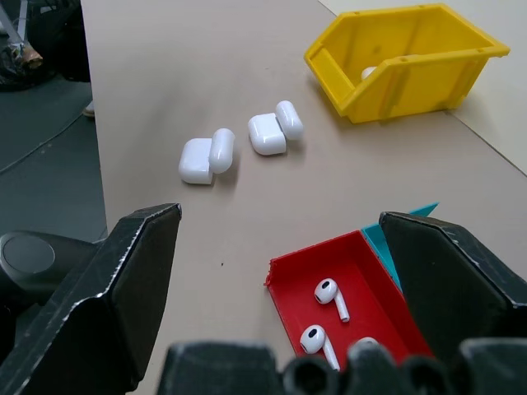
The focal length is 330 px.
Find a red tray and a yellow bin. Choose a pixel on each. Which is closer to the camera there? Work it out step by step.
Red tray: pixel (344, 258), depth ≈ 24.9 cm
Yellow bin: pixel (412, 65), depth ≈ 31.1 cm
Comparison: 24.9 < 31.1
Closer: red tray
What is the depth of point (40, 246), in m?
0.40
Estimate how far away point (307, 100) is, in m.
0.38
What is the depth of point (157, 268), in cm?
7.7
